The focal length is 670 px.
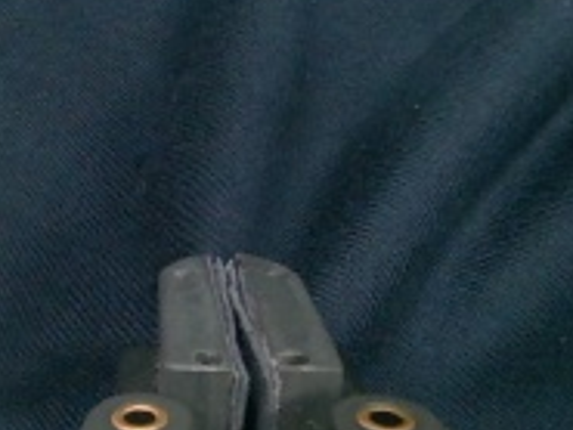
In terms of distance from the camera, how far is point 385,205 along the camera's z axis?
14.8cm

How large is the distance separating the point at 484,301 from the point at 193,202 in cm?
6.1

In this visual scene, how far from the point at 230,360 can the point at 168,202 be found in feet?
0.185

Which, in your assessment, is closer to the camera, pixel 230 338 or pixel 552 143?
pixel 230 338

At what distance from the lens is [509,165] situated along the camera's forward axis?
0.165 m

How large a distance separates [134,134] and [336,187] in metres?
0.046

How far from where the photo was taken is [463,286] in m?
0.143

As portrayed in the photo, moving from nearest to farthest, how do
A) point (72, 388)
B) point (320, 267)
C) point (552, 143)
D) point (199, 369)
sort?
point (199, 369), point (72, 388), point (320, 267), point (552, 143)

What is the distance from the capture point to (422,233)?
0.480 feet

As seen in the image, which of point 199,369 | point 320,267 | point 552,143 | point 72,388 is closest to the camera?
point 199,369

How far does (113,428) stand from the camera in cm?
6.9

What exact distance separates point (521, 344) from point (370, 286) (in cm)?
3.1

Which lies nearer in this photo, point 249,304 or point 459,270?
point 249,304

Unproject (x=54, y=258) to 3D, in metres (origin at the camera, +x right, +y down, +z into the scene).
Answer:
(-0.046, 0.008, 0.129)

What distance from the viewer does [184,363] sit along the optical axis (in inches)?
3.19

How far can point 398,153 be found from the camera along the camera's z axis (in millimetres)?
160

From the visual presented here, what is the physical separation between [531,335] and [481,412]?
20mm

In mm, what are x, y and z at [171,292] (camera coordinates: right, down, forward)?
(-18, 12, 102)

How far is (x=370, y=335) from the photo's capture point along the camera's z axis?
12.9cm

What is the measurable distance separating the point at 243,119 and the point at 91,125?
0.118 feet

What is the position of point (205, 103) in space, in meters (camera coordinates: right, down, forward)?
(-0.018, -0.024, 0.147)

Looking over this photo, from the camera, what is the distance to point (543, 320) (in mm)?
143

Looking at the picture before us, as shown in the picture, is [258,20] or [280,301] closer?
[280,301]
